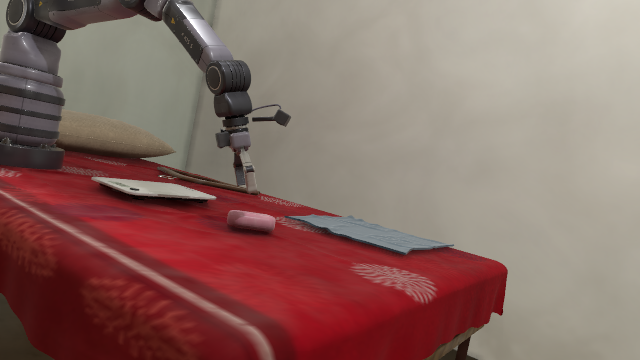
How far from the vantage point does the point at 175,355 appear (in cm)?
35.3

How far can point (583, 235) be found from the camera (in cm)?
132.3

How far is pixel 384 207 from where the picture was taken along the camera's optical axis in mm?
1721

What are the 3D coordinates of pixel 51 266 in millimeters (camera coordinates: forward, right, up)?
(488, -305, -98)

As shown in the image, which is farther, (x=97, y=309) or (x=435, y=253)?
(x=435, y=253)

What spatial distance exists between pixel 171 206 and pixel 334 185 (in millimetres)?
1057

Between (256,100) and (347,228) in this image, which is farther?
(256,100)

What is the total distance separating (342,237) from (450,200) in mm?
775

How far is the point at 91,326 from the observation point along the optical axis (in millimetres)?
428

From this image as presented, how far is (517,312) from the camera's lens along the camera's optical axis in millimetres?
1411

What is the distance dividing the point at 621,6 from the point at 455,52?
20.11 inches

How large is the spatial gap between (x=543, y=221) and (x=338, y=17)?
47.44 inches

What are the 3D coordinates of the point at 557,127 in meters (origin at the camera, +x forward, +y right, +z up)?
(1.389, 0.768, 0.170)

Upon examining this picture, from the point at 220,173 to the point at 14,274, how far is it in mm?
1761

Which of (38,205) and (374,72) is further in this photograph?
(374,72)

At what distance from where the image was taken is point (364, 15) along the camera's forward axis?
185.2 cm

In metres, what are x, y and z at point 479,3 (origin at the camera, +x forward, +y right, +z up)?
(1.568, 0.583, 0.645)

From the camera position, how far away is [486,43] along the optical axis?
60.70 inches

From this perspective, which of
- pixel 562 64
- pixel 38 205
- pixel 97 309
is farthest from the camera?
pixel 562 64

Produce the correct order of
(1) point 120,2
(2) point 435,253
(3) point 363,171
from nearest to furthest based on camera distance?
(1) point 120,2 < (2) point 435,253 < (3) point 363,171

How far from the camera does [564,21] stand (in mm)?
1402

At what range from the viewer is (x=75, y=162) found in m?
1.30

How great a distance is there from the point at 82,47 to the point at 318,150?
1.15 meters
